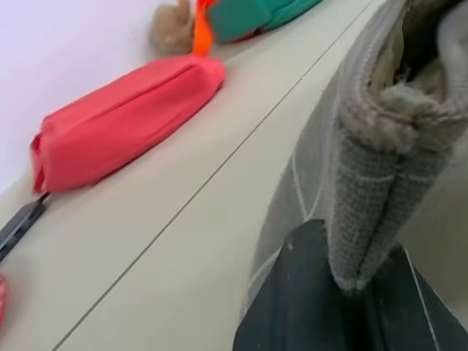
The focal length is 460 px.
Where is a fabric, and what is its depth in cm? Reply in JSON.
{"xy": [85, 141], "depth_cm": 42.9}
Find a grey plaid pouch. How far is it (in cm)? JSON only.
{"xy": [344, 151], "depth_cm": 5.8}
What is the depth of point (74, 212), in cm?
40.4
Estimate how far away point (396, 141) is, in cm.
5.6
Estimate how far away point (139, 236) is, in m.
0.30
